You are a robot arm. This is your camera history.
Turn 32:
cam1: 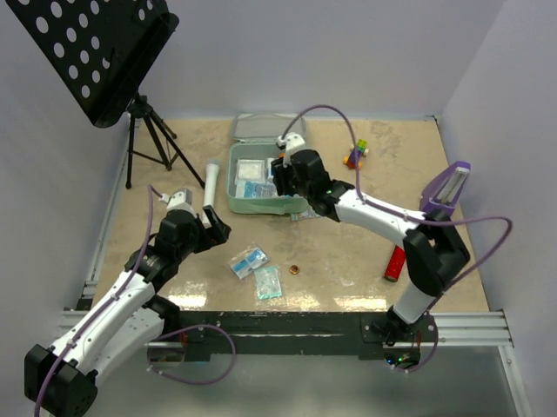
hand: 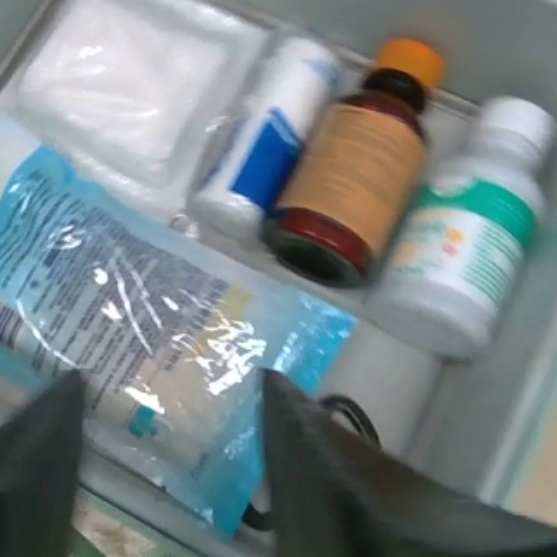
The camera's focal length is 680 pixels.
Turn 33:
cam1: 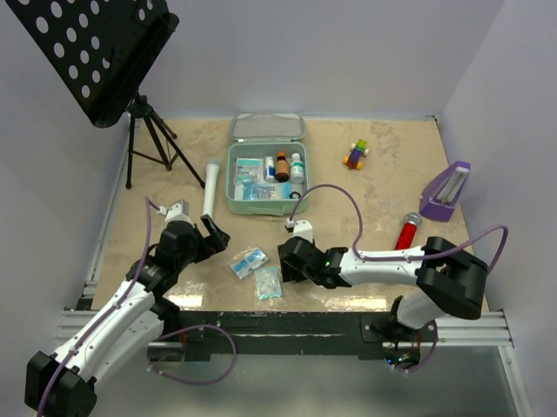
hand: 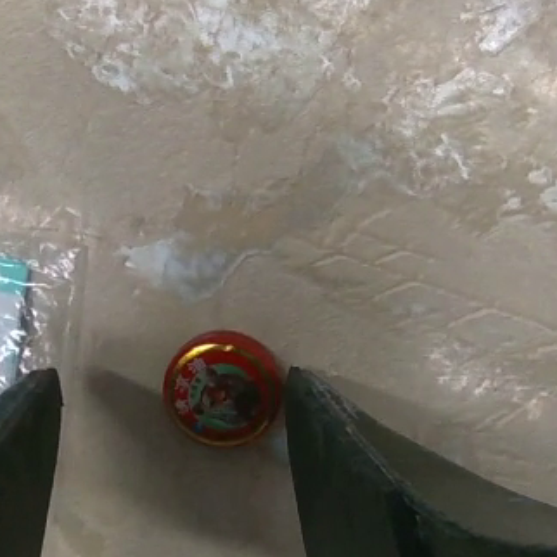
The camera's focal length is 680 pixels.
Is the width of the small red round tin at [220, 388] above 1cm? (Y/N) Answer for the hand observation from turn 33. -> Y
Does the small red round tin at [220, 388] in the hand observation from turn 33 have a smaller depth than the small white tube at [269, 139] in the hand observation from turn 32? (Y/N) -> Y
